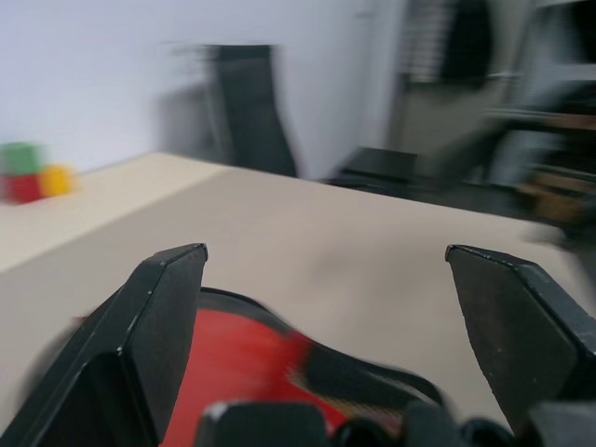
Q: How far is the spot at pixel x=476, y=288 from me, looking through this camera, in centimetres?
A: 8.9
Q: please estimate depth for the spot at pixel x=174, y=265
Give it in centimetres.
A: 8.0
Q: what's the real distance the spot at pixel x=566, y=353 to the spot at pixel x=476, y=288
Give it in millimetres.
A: 29
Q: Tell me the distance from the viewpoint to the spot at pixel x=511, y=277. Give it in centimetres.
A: 7.5
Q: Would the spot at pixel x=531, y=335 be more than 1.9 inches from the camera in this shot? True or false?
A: True.
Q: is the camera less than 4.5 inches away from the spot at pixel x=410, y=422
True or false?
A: True.
